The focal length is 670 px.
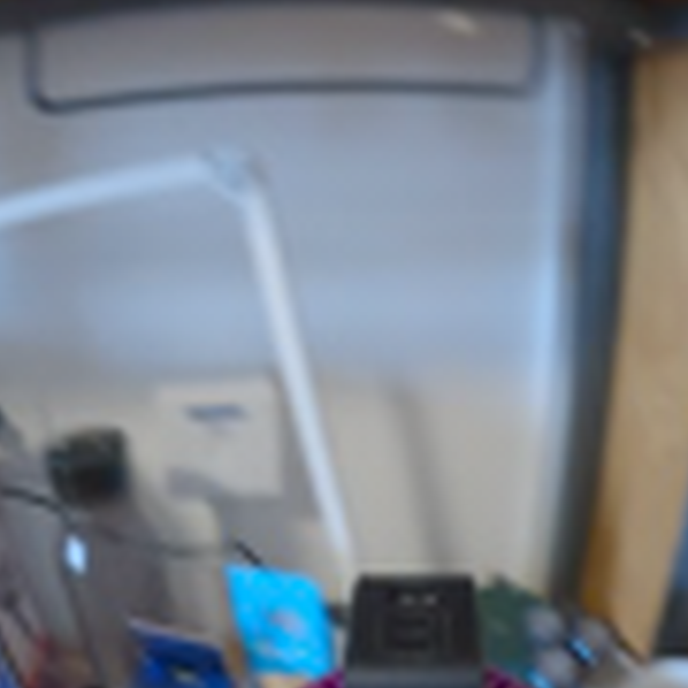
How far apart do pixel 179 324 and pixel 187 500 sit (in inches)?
5.36

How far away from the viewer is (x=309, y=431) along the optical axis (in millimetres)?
393

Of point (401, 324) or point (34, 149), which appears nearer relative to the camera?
point (34, 149)

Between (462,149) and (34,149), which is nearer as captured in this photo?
(34,149)

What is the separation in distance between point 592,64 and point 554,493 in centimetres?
37.7

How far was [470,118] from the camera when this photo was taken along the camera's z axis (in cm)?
50.2

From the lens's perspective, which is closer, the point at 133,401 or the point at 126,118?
the point at 126,118

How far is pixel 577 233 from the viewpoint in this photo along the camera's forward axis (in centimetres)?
50.8

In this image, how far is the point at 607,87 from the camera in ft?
1.480

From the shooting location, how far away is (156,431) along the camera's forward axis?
486mm

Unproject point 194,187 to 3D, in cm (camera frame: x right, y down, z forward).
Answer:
(-11.3, -11.9, 48.9)

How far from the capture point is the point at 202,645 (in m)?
0.362

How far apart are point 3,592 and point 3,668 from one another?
0.054 meters

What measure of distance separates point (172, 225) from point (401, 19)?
0.234 meters

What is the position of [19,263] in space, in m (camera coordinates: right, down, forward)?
(-0.256, -0.067, 0.480)

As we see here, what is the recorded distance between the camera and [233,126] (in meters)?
0.478

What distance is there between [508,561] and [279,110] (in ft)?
1.541

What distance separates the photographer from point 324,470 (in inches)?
15.75

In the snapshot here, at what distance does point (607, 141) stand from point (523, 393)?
0.233 meters

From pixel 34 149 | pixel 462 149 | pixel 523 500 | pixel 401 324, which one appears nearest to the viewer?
pixel 34 149

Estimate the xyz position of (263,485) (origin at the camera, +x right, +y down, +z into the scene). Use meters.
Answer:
(-0.062, 0.106, 0.501)

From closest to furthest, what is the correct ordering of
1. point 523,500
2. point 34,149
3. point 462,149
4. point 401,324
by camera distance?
point 34,149, point 462,149, point 401,324, point 523,500

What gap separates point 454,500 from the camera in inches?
23.42
